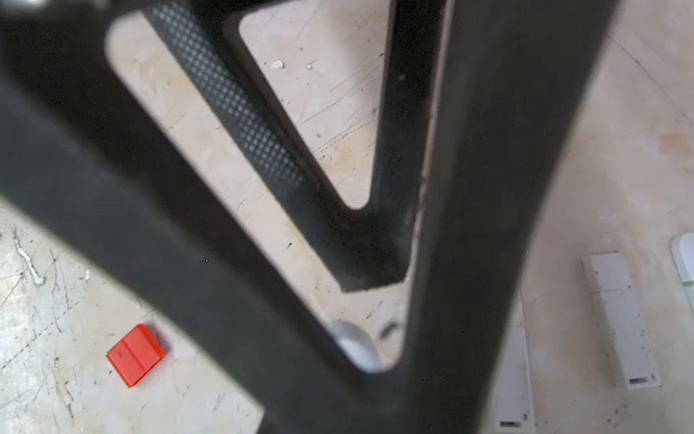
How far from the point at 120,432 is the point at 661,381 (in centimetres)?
24.1

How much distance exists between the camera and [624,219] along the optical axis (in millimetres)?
256

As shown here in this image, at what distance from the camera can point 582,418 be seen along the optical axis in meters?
0.230

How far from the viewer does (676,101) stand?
0.279 m

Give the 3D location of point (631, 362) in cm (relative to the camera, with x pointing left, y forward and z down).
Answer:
(-13.0, 23.3, 6.0)

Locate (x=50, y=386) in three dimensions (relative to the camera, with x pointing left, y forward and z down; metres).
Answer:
(0.118, 0.196, 0.061)

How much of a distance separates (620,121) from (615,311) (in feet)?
0.331

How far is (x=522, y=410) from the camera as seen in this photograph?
225mm

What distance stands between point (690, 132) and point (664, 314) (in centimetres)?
10.1

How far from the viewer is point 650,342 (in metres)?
0.245

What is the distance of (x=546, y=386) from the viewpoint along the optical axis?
231 millimetres

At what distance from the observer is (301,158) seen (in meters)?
0.100

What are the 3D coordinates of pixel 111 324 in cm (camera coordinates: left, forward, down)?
(9.9, 20.5, 4.1)

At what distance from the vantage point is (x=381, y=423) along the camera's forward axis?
0.062 metres

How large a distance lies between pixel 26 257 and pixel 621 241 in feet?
0.927

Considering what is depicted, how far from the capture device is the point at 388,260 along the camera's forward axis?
11.0 cm
